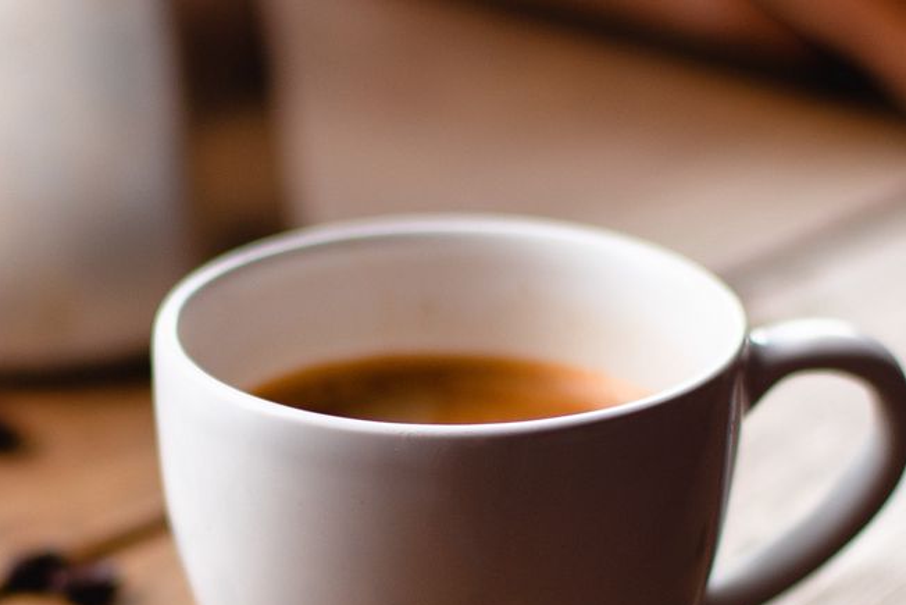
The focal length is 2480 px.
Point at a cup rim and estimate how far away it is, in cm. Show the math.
Pixel: (424, 228)
Opposite edges: (157, 315), (744, 315)
Span in the image = 744 - 157 = 587 px
Real span: about 6.7 cm
Distance = focal length * real span / span in the image = 2480 * 6.7 / 587 = 28.3 cm
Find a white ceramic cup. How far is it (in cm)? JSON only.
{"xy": [475, 520], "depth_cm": 24.3}
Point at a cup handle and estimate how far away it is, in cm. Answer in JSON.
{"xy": [851, 487], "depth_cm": 27.4}
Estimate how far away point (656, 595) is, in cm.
25.6
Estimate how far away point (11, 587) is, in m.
0.322
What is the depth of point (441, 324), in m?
0.287
